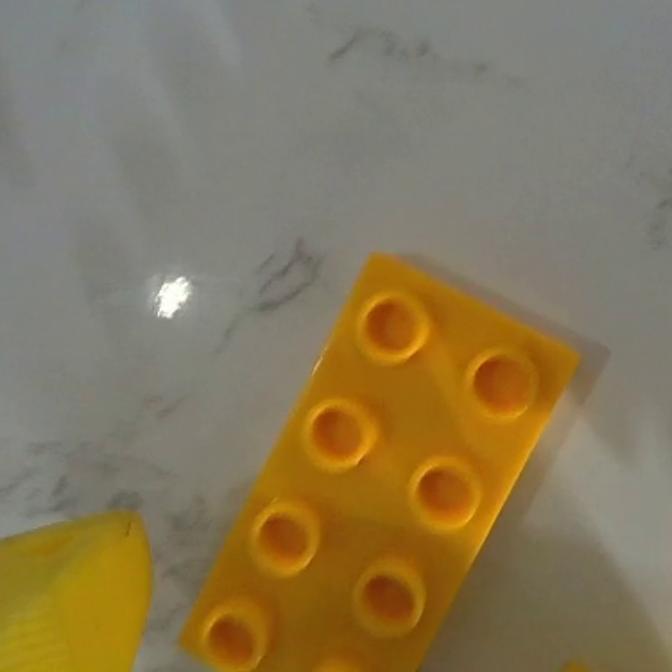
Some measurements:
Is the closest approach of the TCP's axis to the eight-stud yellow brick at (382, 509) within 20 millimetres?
Yes
